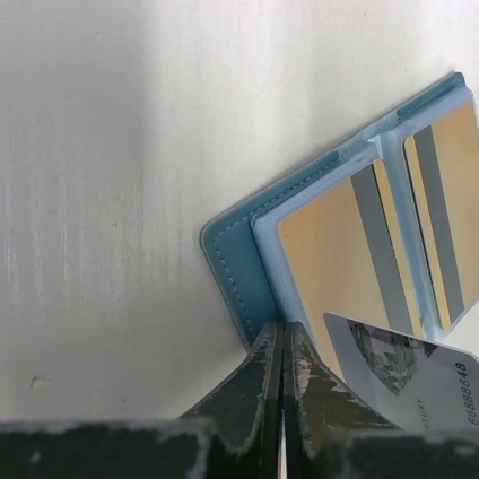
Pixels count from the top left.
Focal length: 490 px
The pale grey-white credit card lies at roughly 11.7 cm from the camera.
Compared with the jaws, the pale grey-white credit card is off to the right.
